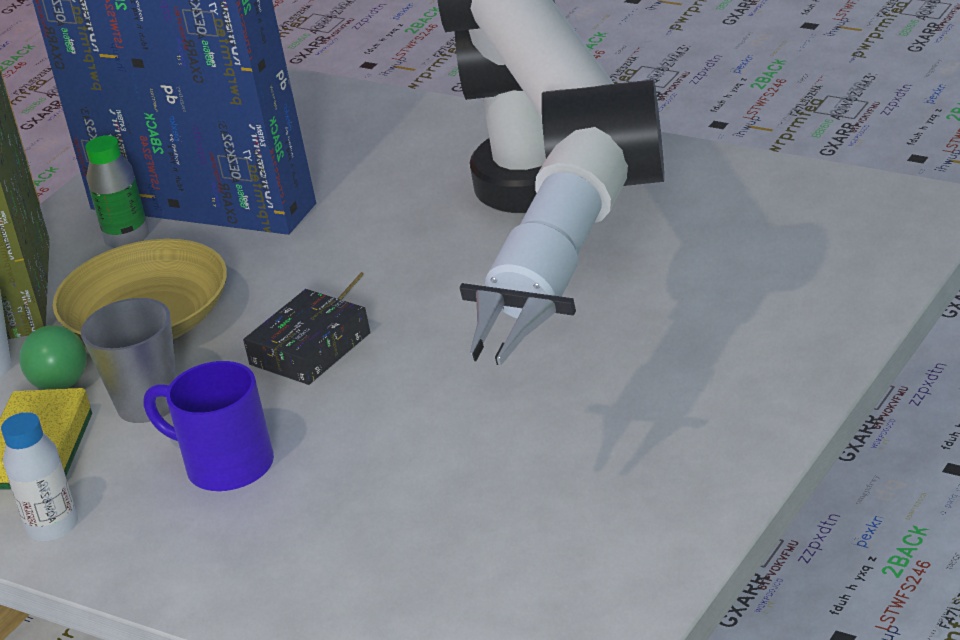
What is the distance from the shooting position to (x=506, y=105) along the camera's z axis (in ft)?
7.126

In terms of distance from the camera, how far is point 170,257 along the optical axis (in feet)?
7.199

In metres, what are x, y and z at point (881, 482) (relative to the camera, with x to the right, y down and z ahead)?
(0.494, 0.200, 2.990)

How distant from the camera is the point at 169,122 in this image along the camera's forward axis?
2.223 metres

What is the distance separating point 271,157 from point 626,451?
0.490 meters

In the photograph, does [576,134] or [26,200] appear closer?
[576,134]

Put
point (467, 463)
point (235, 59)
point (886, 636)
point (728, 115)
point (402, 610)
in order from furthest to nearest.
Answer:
point (728, 115), point (886, 636), point (235, 59), point (467, 463), point (402, 610)

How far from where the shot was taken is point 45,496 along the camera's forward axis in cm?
189.2

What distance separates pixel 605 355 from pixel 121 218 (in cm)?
51.1

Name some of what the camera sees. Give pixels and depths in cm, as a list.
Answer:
- ball (53, 358): 204.9 cm
- mug (215, 424): 189.8 cm

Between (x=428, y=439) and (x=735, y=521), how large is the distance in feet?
0.906

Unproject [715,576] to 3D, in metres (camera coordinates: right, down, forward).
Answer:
(0.171, 0.186, 1.764)

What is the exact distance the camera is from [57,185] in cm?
390.5

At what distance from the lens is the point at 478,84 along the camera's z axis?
7.057 feet

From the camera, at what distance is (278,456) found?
1.962m

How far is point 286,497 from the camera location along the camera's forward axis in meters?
1.916

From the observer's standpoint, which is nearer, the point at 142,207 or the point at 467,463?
the point at 467,463

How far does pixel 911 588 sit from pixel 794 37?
136.5cm
